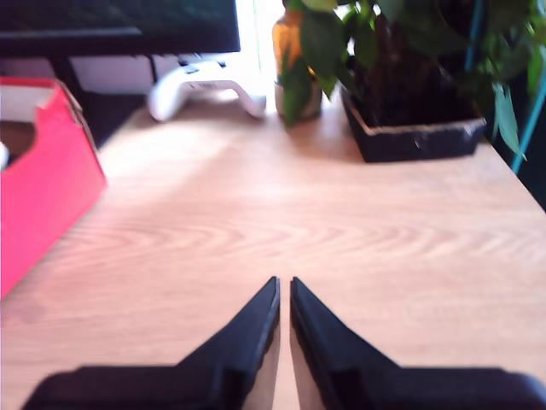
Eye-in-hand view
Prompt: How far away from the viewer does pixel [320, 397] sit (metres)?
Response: approximately 0.081 m

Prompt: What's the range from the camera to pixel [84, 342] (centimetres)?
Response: approximately 26.7 cm

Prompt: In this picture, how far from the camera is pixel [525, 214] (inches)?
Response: approximately 13.3 in

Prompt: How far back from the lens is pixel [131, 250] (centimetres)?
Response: approximately 33.3 cm

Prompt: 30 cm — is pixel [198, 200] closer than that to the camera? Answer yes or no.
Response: no

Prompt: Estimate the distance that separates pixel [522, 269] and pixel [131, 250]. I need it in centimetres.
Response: approximately 31.1 cm

